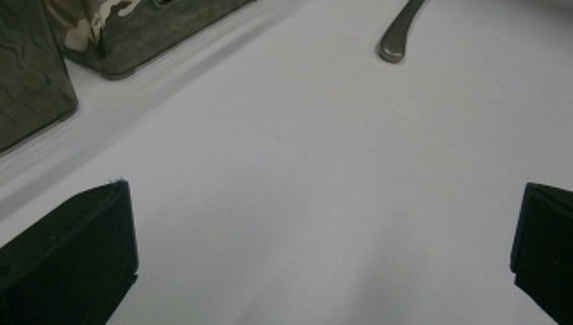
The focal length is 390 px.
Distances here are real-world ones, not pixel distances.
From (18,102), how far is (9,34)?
30 mm

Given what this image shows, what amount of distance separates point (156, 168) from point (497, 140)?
0.181 m

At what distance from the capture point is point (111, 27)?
19.7 cm

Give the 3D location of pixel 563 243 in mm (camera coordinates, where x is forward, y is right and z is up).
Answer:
(72, 53, -15)

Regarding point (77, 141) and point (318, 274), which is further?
point (77, 141)

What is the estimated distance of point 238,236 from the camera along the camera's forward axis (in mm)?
157

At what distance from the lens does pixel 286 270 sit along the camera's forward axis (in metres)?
0.148

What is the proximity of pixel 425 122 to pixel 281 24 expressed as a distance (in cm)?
12.8

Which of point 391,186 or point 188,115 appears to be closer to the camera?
point 391,186

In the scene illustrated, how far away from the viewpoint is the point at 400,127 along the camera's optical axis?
21.3 cm

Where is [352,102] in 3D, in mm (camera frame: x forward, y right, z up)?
(224, 38, 34)

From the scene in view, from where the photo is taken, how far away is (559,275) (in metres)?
0.074

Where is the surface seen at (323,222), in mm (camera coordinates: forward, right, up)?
(165, 16, -26)

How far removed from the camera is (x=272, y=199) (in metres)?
0.171

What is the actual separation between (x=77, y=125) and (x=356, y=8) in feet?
0.734

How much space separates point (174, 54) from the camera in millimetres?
240

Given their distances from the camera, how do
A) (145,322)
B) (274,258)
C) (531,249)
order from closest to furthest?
(531,249) → (145,322) → (274,258)

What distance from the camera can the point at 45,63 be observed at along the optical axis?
172 mm

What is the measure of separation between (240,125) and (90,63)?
0.308 ft

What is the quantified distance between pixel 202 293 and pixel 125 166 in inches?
2.88

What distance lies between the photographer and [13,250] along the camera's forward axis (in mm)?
59

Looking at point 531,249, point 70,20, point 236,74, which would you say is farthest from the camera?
point 236,74
